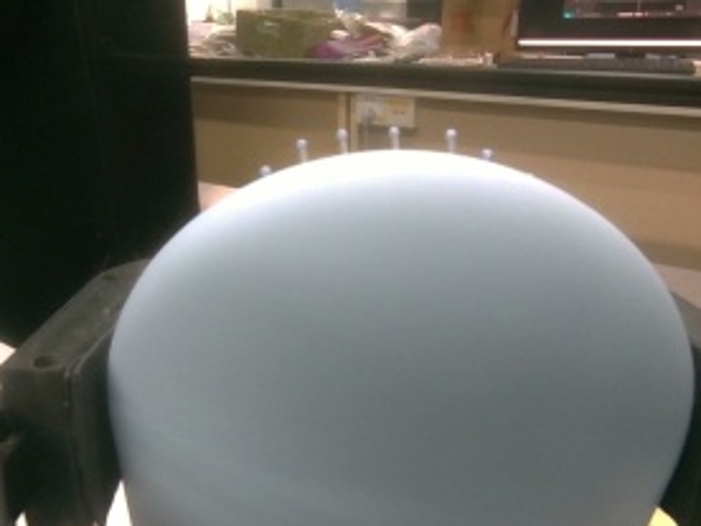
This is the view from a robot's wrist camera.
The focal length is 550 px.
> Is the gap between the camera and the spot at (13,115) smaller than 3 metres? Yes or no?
Yes.
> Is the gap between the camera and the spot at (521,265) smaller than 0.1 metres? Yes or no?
Yes.
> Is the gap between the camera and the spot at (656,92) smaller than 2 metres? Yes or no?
Yes.
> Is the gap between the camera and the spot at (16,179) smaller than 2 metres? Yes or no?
Yes.
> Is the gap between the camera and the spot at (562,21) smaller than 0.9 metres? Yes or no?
No.
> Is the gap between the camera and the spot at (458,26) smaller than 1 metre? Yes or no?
No.
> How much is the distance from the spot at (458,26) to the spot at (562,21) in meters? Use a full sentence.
The estimated distance from the spot at (562,21) to the spot at (458,26) is 0.301 metres.
